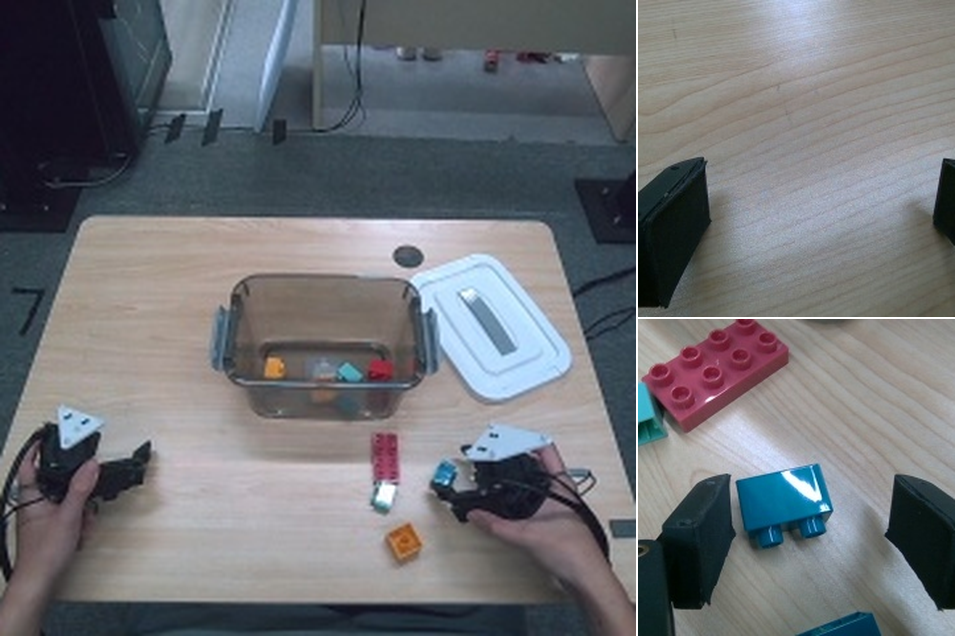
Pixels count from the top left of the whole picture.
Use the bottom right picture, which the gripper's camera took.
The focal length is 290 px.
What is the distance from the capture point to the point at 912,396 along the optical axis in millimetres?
142

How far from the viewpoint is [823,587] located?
0.344ft

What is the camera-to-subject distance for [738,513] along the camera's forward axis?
0.110m

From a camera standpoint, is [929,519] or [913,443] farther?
[913,443]

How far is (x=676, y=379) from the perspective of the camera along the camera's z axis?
126 millimetres

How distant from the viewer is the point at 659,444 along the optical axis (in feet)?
0.409

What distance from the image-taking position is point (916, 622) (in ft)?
0.335

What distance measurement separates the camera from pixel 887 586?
106 millimetres

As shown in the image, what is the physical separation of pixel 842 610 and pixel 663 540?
0.226 ft

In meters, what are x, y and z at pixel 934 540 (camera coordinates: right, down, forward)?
(0.034, 0.016, 0.072)

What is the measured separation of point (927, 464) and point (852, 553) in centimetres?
5.3

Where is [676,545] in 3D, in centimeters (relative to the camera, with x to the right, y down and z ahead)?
(-2.7, 1.5, 6.3)

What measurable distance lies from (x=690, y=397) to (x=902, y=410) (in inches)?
3.82

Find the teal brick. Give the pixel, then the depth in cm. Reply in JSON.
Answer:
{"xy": [785, 499], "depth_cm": 9.9}

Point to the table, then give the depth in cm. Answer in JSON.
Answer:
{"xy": [918, 404], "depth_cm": 14.0}

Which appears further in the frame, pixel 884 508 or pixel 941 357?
pixel 941 357

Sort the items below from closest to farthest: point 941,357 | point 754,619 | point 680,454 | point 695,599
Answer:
point 695,599 < point 754,619 < point 680,454 < point 941,357

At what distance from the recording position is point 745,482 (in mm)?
90

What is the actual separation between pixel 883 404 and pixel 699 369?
87 mm
